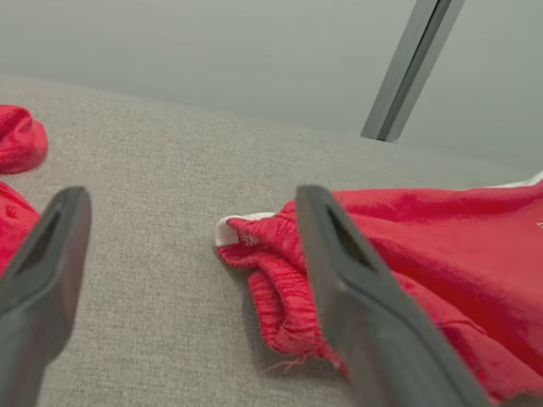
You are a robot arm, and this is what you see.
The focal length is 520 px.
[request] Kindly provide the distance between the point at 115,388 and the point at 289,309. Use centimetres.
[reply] Approx. 7 centimetres.
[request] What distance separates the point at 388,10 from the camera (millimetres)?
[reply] Approx. 696 millimetres.
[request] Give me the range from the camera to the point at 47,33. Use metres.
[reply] Approx. 0.63 metres.
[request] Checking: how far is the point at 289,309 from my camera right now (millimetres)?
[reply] Approx. 208 millimetres.
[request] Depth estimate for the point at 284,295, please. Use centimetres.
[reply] Approx. 21 centimetres.
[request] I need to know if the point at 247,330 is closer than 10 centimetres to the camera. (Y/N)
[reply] N.
